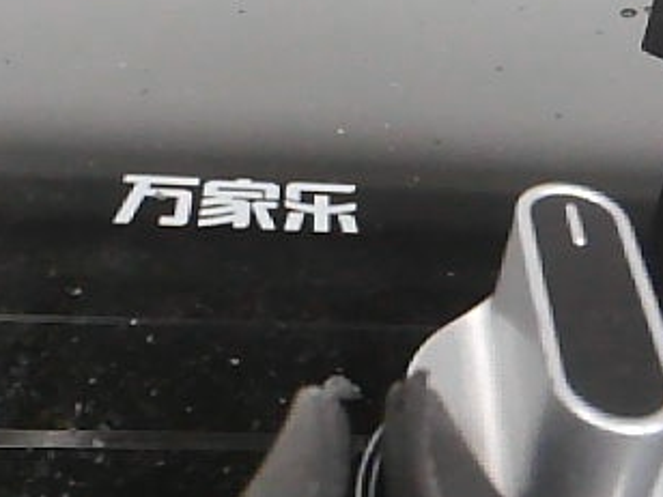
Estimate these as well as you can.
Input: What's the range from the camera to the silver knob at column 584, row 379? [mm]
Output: Its depth is about 123 mm.
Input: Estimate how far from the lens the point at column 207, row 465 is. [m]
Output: 0.162 m from the camera.
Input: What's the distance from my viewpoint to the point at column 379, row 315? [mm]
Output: The camera is 190 mm from the point at column 379, row 315.
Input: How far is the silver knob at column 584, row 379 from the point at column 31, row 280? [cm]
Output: That's roughly 10.8 cm.
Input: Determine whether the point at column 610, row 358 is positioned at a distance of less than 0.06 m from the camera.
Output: No.
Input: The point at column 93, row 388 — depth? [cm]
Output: Looks like 17.3 cm.
